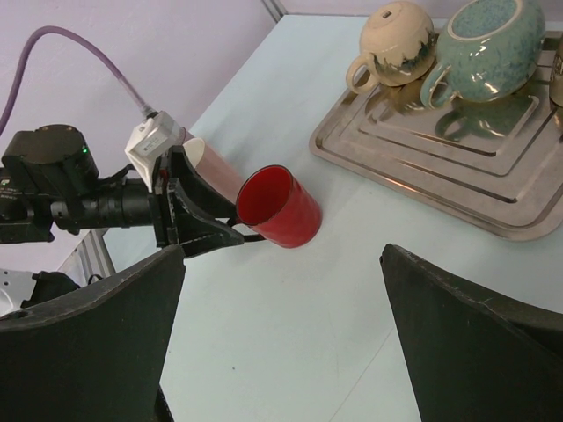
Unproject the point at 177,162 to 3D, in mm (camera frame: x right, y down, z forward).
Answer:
(-129, -61, 410)

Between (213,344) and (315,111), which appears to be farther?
(315,111)

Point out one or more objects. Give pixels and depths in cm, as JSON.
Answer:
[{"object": "tray", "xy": [475, 176], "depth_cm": 37.9}]

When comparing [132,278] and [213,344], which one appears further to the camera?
[213,344]

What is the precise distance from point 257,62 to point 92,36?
0.346 metres

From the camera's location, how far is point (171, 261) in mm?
133

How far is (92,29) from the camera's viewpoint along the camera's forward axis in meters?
0.691

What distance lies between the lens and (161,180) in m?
0.362

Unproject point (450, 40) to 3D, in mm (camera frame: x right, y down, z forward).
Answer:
(185, -194, 381)

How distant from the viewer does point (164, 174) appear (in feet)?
1.199

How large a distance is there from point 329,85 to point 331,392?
486 millimetres

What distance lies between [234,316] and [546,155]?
41.6 cm

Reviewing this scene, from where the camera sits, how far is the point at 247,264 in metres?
0.513

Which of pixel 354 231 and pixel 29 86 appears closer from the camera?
pixel 354 231

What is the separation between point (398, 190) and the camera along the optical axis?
421 mm

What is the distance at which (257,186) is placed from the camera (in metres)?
0.472

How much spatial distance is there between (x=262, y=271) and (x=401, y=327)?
0.374 meters

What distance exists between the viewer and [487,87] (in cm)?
38.7
